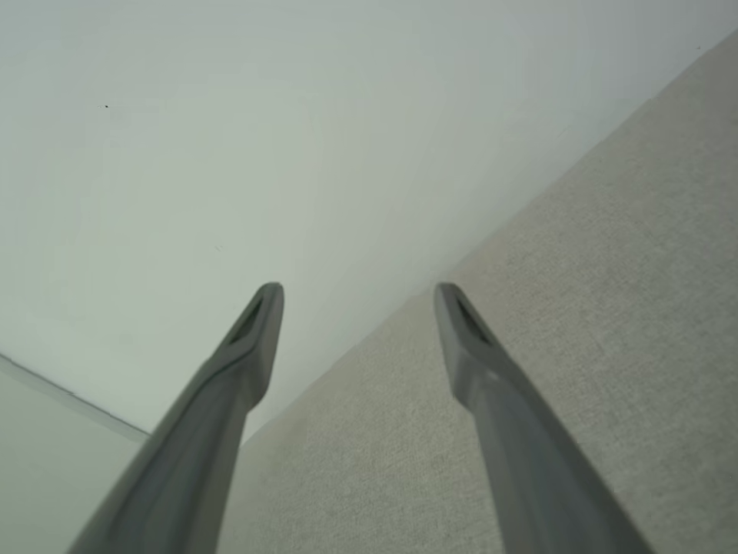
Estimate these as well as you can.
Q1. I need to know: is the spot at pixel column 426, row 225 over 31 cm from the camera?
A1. Yes.

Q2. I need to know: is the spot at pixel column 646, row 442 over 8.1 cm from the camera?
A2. Yes.

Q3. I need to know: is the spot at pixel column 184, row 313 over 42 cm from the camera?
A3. Yes.

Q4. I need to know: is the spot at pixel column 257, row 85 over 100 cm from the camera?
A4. No.

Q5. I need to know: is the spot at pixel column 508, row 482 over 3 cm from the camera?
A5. Yes.

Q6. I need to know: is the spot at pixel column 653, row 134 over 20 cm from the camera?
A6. Yes.

